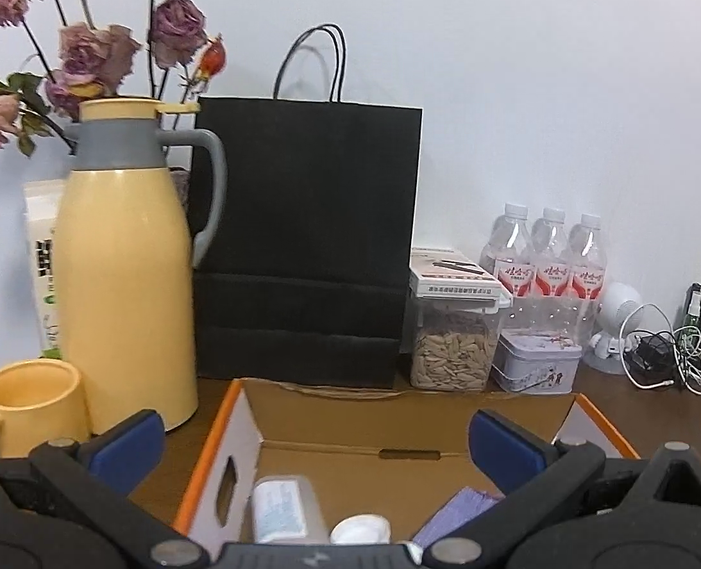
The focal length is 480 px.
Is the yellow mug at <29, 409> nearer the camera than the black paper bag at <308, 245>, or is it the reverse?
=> The yellow mug.
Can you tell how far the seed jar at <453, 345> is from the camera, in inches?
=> 21.8 inches.
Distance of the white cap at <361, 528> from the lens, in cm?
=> 30.5 centimeters.
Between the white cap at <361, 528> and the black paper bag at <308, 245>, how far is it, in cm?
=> 31.6 centimeters.
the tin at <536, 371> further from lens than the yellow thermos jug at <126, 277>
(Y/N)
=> Y.
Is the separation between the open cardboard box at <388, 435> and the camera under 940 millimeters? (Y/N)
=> Y.
